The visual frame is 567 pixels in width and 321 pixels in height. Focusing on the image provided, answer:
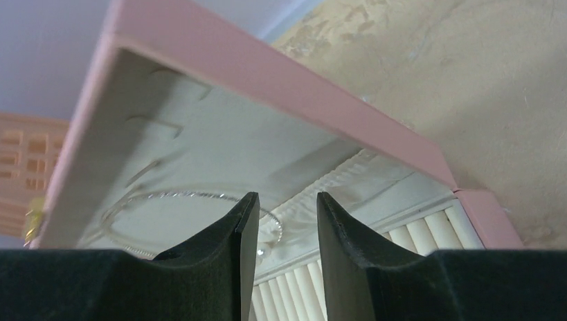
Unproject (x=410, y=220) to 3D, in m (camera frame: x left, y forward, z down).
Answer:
(-0.081, 0.189, 0.038)

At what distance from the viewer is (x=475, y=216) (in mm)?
163

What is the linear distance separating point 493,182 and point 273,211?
6.42 inches

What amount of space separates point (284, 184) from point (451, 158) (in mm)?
152

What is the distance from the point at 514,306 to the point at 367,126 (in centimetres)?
9.7

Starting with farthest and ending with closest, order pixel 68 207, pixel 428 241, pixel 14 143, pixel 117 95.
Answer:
pixel 14 143 → pixel 428 241 → pixel 68 207 → pixel 117 95

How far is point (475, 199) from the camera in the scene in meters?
0.18

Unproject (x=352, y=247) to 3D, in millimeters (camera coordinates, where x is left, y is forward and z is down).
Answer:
(-18, 79, 23)

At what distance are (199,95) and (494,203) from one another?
204mm

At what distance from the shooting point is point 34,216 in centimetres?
12.7

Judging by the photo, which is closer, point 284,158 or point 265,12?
point 284,158

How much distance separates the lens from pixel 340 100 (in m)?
0.12

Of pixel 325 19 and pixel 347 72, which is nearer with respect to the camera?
pixel 347 72

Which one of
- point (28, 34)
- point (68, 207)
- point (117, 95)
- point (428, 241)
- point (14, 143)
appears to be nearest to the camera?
point (117, 95)

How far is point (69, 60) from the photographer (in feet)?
1.47

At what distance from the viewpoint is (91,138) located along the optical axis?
10.2cm

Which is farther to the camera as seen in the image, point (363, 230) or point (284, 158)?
point (284, 158)

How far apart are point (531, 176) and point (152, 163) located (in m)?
0.24

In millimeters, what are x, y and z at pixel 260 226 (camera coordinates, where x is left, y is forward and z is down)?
(16, 210, 46)

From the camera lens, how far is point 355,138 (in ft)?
0.37

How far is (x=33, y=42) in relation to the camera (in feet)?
1.34

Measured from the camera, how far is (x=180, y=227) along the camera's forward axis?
0.663 ft

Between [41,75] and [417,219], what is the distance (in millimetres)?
566
